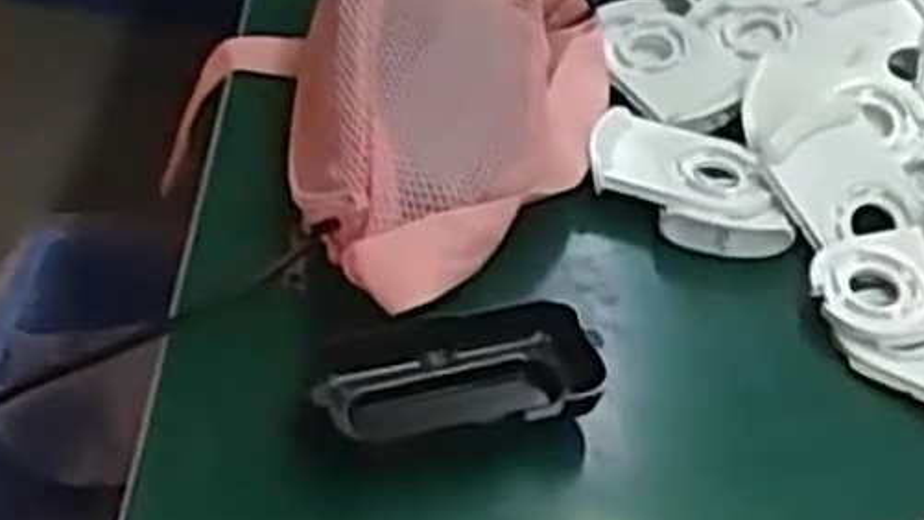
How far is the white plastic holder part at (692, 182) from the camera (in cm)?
61.0
